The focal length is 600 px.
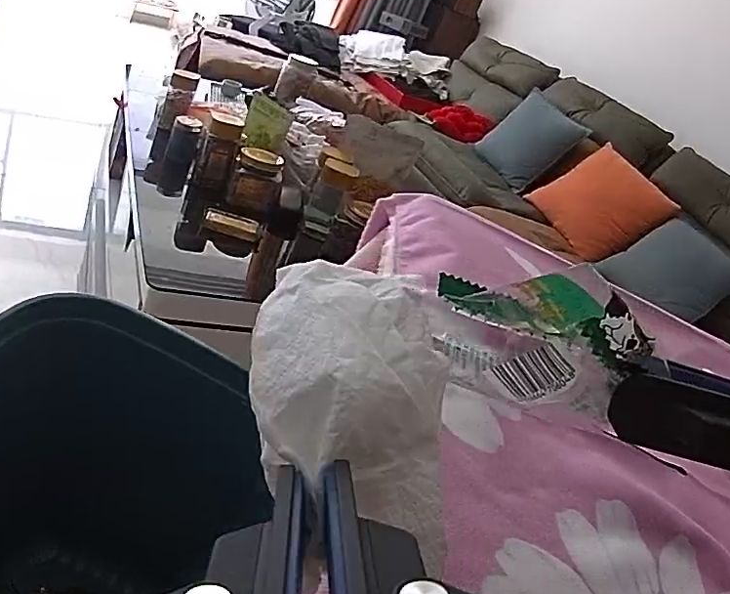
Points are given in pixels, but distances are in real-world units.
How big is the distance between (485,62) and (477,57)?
0.307ft

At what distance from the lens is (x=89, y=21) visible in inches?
143.70

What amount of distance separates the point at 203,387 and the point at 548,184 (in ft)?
6.432

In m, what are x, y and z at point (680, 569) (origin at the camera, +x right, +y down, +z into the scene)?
(0.151, 0.124, 0.232)

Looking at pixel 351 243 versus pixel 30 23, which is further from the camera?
pixel 30 23

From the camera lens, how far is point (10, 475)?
26.1 cm

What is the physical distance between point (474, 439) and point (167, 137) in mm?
1169

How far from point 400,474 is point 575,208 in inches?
77.97

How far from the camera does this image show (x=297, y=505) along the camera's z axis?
107mm

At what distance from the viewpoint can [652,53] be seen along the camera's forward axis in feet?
7.322

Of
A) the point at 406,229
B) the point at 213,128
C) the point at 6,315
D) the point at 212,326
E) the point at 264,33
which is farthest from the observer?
the point at 264,33

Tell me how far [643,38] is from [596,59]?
274mm

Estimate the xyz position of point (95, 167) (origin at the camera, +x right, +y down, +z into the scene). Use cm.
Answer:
(-93.5, -46.3, 191.7)

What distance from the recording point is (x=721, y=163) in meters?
1.905

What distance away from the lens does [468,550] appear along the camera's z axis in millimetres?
190

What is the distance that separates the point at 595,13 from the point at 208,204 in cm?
237.6

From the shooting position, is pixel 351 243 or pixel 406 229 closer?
pixel 406 229

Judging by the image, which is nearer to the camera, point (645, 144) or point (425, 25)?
point (645, 144)

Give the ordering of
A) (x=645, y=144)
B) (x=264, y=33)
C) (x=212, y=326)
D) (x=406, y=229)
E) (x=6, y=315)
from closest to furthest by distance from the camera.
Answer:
(x=6, y=315) → (x=406, y=229) → (x=212, y=326) → (x=645, y=144) → (x=264, y=33)

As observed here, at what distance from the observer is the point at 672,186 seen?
1874mm

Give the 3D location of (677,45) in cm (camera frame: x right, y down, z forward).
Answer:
(132.7, -105.6, 211.4)

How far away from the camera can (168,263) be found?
869 mm

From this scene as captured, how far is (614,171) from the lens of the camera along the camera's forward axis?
1.927 m
